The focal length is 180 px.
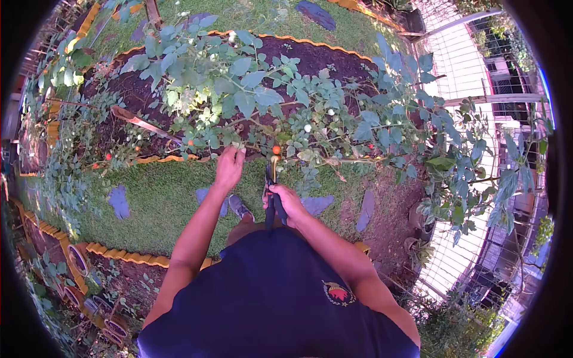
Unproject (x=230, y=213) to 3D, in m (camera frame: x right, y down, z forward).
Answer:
(-0.386, 0.299, 1.385)

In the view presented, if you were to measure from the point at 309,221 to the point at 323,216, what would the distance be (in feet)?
4.012

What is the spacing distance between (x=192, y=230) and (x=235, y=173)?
0.595ft

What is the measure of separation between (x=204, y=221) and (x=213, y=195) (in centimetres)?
7.0

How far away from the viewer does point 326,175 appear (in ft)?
5.078

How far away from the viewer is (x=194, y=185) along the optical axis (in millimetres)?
1297

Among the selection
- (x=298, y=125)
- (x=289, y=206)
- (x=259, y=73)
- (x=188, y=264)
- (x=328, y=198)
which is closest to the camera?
(x=259, y=73)

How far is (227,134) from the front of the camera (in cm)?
63.0

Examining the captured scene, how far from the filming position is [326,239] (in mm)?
407

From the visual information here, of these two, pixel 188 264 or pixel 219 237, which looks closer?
pixel 188 264

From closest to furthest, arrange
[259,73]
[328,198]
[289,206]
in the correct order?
[259,73]
[289,206]
[328,198]

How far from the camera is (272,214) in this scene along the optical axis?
53.2 cm

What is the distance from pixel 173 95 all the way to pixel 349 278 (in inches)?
22.01

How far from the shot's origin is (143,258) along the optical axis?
115.7 cm

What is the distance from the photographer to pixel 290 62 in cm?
35.4

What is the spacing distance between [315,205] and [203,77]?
4.526ft

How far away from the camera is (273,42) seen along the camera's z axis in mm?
1164

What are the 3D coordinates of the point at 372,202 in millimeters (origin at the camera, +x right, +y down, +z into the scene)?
(944, 279, 1692)

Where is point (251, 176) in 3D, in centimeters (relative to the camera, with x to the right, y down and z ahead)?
(-22.2, 0.9, 140.4)

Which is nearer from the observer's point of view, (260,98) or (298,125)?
(260,98)

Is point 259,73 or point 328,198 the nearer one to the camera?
point 259,73

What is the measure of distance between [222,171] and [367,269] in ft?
1.462

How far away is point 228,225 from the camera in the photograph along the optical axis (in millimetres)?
1401
